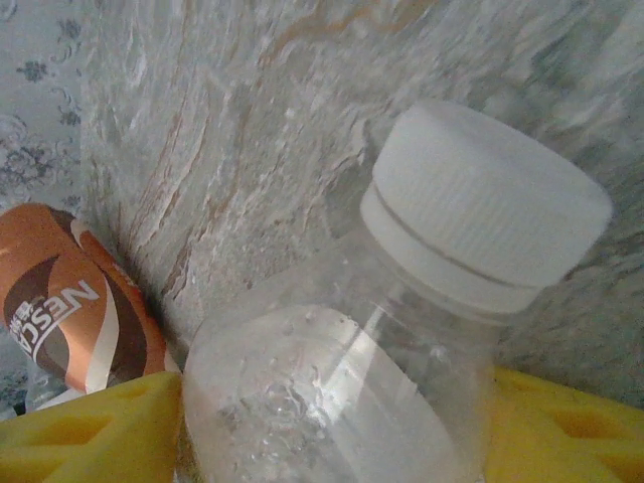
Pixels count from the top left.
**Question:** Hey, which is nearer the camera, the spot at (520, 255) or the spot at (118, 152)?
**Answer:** I'd say the spot at (520, 255).

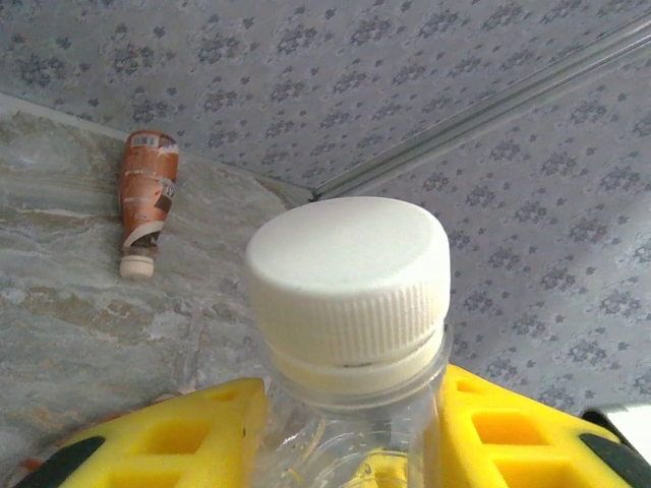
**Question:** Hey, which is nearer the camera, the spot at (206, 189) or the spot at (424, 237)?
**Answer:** I'd say the spot at (424, 237).

